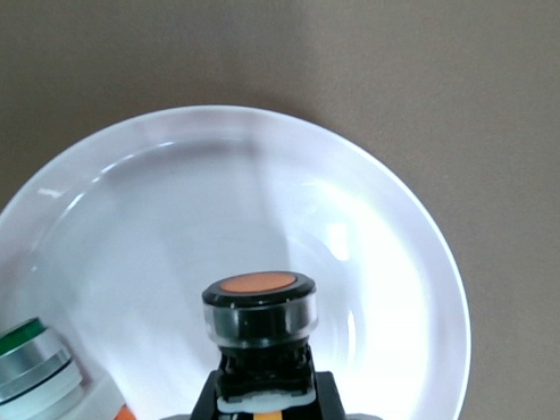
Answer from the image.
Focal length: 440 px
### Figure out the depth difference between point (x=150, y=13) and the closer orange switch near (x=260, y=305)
~1.6 inches

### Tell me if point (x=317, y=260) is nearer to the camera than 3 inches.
no

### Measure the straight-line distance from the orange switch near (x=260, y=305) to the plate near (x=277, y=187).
~2.2 inches

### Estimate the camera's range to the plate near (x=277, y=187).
~6.5 inches

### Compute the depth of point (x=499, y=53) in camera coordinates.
~6.6 inches

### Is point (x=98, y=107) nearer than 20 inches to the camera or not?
yes

